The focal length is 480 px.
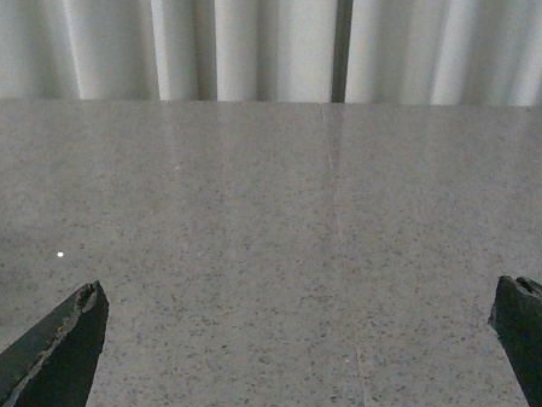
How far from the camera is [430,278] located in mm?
354

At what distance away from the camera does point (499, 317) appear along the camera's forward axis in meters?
0.10

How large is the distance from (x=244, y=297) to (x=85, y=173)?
0.791 feet

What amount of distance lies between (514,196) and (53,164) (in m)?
0.46

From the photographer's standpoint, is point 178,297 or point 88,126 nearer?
point 178,297

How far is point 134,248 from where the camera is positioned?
1.228 ft

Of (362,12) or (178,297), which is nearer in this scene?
(178,297)

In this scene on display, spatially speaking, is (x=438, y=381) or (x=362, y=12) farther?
(x=362, y=12)

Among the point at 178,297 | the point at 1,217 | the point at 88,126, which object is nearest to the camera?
the point at 178,297

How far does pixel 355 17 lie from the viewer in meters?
0.61

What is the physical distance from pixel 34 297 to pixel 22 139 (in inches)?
11.30

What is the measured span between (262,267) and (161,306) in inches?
3.14

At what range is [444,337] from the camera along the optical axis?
30.6cm

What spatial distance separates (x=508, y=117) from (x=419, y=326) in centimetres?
42.1

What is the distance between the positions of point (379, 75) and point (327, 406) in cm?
49.8

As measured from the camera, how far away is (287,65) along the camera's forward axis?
659 mm

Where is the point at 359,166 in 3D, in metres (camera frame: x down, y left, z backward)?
(-0.039, -0.090, -0.499)

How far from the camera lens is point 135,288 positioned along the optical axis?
33.6 centimetres

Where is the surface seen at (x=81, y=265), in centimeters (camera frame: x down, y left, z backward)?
(4.6, 14.2, -35.4)

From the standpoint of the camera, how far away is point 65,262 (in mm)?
356

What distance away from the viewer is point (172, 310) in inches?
12.51

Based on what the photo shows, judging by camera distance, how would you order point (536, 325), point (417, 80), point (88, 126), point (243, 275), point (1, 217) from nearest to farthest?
point (536, 325) < point (243, 275) < point (1, 217) < point (88, 126) < point (417, 80)

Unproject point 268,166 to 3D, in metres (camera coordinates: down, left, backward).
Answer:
(-0.039, 0.003, -0.494)
